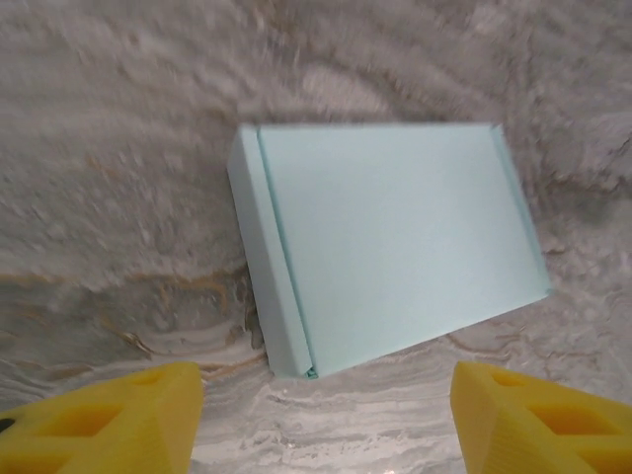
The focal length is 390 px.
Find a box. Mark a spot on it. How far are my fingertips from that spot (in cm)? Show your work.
Where the fingertips would meet: at (326, 383), depth ≈ 9.3 cm
Box: at (395, 237), depth ≈ 17.3 cm
Ahead = object depth − fingertip depth = 17.3 − 9.3 = 8.0 cm
Right of the fingertips ≈ 3.2 cm
Down from the fingertips ≈ -3.5 cm
Straight-line distance = √(ahead² + right² + down²) = √(8.0² + 3.2² + (-3.5)²) = 9.3 cm
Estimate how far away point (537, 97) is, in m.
0.325
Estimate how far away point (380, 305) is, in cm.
16.2
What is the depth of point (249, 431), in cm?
16.9
